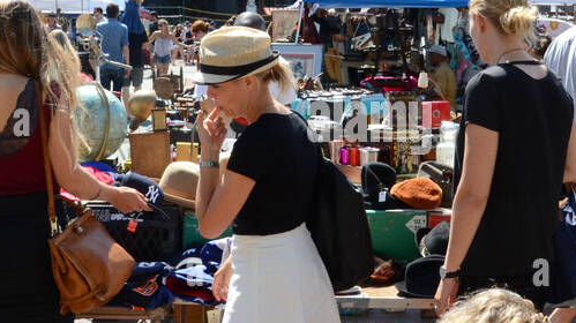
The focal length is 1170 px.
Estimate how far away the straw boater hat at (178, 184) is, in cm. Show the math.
Endpoints: (184, 160), (185, 207)
Real span ≈ 24.4 cm
Apparent span = √((185 − 184)² + (207 − 160)²) = 47 px
Distance = focal length × real span / apparent span = 1170 × 24.4 / 47 = 607.4 cm
